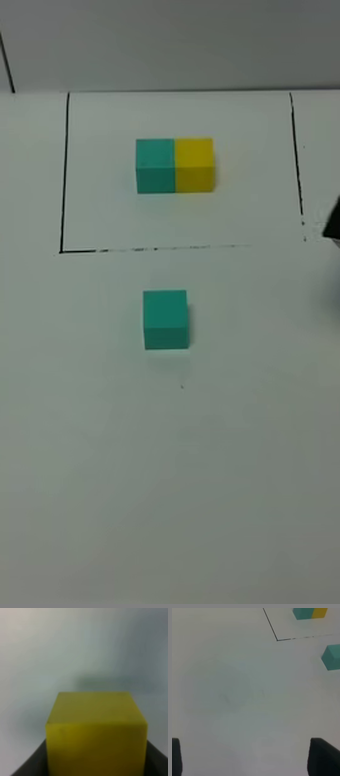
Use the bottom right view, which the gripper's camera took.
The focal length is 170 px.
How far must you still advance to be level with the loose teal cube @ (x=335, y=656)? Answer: approximately 32 centimeters
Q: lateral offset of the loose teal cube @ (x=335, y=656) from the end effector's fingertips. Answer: right 23 centimeters
